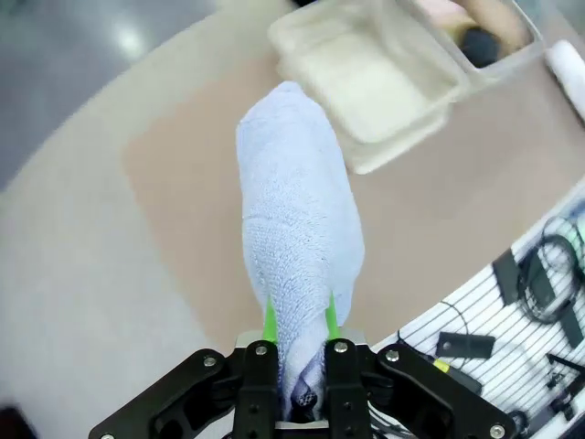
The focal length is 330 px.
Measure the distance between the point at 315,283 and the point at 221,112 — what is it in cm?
55.4

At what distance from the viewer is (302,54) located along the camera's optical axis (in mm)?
595

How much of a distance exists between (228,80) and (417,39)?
1.213 ft

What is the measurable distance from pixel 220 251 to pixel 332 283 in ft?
1.532

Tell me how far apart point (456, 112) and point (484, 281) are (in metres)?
0.385

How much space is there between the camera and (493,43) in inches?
18.93

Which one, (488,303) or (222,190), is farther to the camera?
(488,303)

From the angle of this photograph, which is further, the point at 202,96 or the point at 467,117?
the point at 202,96

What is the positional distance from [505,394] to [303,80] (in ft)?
2.795

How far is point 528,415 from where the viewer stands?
0.601 meters

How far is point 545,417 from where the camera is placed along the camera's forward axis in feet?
1.902

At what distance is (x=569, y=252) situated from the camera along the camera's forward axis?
63.7 cm

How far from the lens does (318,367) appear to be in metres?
0.114

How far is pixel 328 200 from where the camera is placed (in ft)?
0.555

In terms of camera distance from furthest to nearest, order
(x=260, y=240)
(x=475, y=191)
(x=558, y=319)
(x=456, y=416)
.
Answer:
(x=558, y=319)
(x=475, y=191)
(x=260, y=240)
(x=456, y=416)

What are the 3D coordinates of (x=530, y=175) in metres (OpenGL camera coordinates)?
(0.482, 0.097, -0.538)

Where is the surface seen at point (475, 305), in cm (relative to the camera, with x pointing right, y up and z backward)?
(42.7, -19.1, -66.7)

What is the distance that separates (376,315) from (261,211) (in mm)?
454

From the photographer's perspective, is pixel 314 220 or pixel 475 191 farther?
pixel 475 191

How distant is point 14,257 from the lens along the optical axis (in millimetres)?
827

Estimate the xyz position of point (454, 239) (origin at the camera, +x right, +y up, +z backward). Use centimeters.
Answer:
(29.5, -2.8, -54.7)

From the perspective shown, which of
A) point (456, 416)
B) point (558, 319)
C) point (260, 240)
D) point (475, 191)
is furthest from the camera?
point (558, 319)

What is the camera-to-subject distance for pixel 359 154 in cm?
52.3
